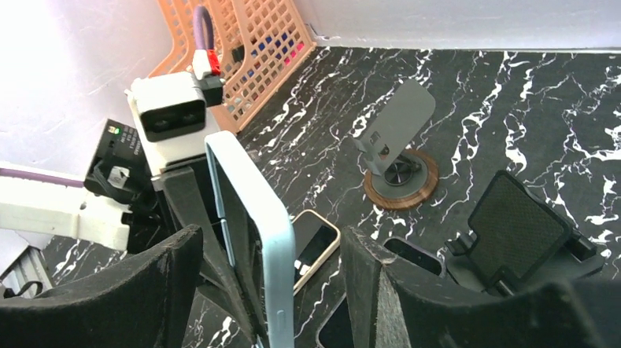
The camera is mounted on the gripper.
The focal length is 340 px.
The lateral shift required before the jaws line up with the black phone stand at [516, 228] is 0.19m to the right.
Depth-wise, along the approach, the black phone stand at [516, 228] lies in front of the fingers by 0.06m.
